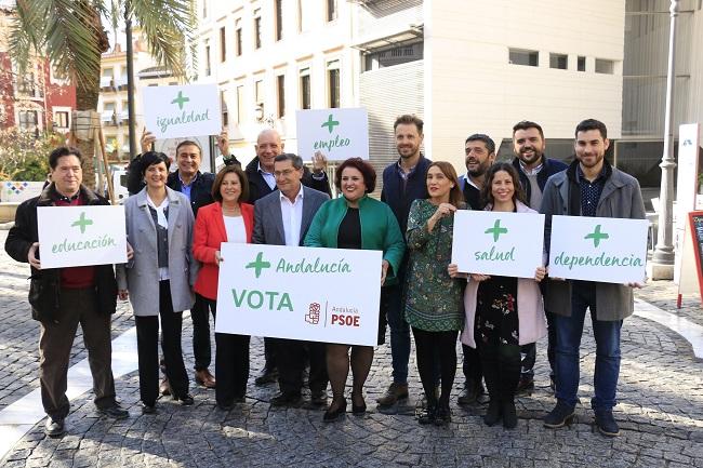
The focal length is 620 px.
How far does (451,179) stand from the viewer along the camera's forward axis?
439 cm

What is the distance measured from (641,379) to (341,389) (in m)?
2.81

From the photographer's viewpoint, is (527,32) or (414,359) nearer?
(414,359)

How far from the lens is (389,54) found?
22391 mm

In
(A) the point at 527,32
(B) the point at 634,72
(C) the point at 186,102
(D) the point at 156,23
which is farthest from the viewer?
(B) the point at 634,72

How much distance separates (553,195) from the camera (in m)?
4.48

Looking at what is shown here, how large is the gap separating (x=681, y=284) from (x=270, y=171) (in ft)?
17.7

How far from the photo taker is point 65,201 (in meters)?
4.53

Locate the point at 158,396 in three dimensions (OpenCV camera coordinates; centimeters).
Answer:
(-157, 132, 505)

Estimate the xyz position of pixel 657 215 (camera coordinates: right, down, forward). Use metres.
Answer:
(8.24, -0.50, 16.77)

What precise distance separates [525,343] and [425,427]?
3.16ft

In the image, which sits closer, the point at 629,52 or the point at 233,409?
the point at 233,409

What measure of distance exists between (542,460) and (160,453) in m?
2.55

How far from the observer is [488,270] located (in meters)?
4.29

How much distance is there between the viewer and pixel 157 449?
14.2ft

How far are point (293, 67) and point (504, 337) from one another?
24234 millimetres

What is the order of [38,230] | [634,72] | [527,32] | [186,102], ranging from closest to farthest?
[38,230] → [186,102] → [527,32] → [634,72]

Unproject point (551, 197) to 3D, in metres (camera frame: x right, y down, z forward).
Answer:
(1.44, -0.27, 4.50)

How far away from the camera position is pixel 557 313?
4.45m

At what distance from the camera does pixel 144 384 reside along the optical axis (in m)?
4.90

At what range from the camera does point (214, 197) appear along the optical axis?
16.4 ft

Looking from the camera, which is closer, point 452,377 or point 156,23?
point 452,377

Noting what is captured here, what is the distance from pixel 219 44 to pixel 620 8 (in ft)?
66.0
